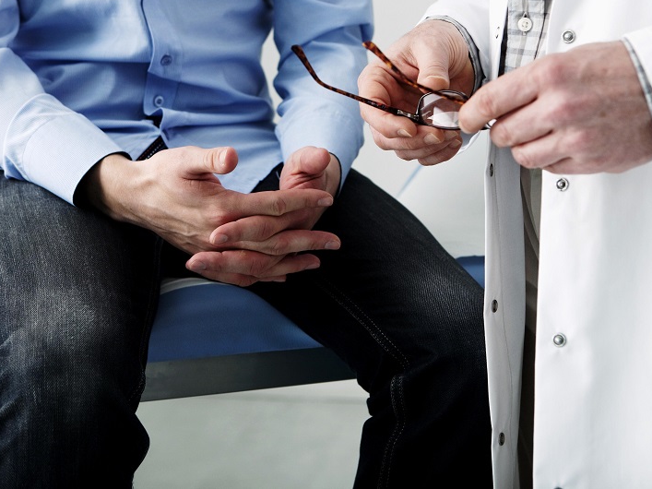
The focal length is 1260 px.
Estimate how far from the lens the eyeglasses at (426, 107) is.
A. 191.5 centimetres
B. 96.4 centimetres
B. 96.4 centimetres
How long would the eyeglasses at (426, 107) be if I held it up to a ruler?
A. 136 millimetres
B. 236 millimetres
A. 136 millimetres
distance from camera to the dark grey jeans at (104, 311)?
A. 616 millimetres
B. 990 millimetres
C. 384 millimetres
B. 990 millimetres
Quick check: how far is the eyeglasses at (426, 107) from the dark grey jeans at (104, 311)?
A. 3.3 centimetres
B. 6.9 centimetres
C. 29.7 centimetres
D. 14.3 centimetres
C. 29.7 centimetres
